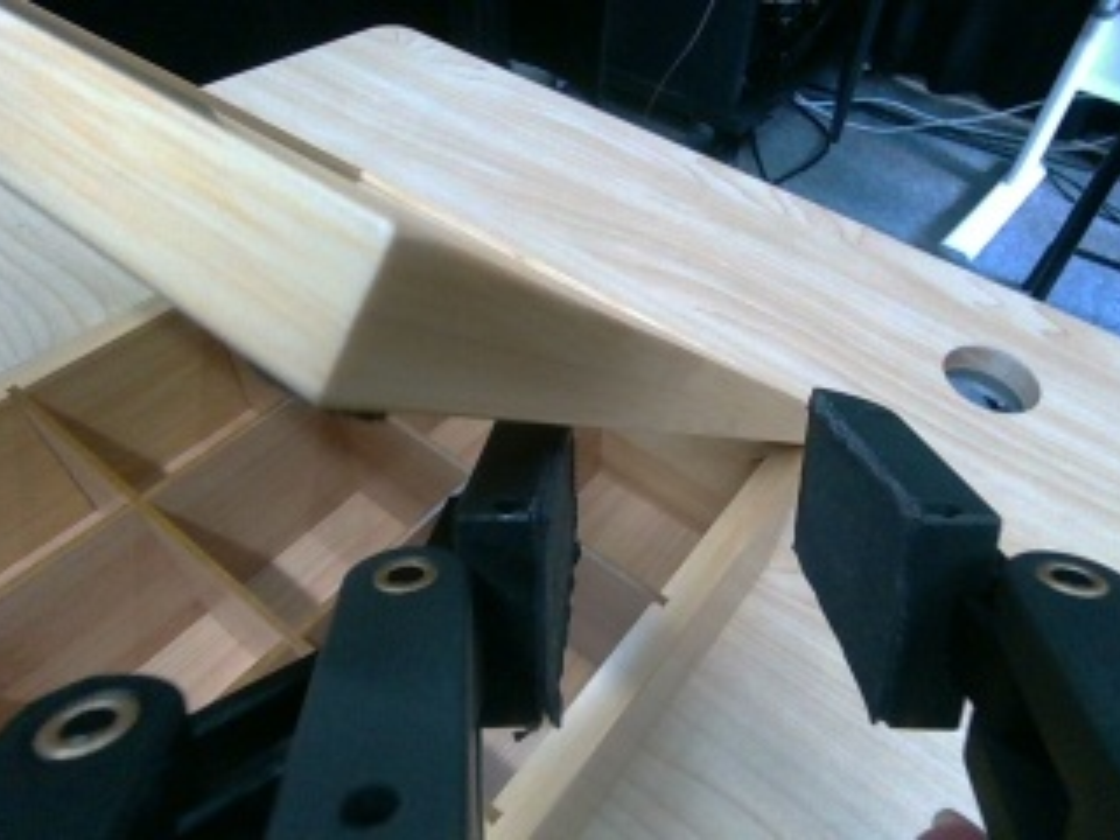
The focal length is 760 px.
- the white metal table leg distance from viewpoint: 152.5 centimetres
